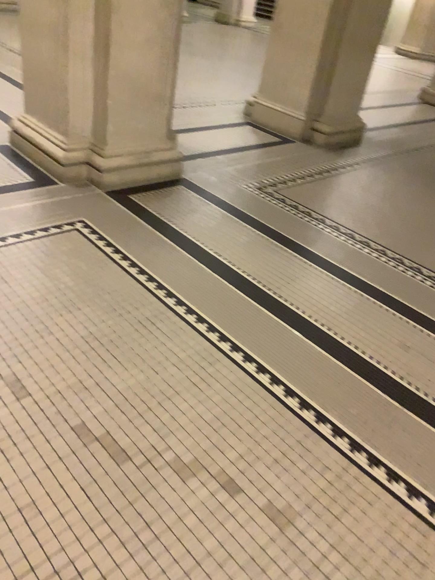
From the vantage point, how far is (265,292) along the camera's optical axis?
101 inches

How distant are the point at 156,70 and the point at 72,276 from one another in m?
1.65

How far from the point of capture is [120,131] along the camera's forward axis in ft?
10.7

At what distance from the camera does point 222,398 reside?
6.20 feet

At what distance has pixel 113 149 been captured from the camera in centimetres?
329

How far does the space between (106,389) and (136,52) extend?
2.24m

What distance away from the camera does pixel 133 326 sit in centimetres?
217

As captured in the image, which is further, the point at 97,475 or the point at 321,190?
the point at 321,190

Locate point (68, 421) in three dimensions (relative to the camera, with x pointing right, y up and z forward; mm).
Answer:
(-520, -482, 1685)

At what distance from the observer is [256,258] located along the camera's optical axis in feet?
9.37

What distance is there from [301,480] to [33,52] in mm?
3175

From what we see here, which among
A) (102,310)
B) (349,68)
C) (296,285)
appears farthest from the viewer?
(349,68)

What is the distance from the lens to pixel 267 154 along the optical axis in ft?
15.0

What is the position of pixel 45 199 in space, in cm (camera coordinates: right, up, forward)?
(-110, 54, 308)

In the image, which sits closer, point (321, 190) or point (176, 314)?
point (176, 314)

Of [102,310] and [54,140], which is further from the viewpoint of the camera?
[54,140]

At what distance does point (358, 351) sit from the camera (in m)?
2.26

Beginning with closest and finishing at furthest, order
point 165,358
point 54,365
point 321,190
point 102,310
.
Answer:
point 54,365 < point 165,358 < point 102,310 < point 321,190

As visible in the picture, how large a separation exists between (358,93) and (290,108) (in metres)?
0.70

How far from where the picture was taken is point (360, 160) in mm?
4859

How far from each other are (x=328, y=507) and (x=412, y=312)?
1.36m

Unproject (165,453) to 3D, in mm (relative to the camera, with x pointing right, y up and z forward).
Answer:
(-175, -578, 1644)

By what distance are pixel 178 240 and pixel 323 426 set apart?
4.81 feet
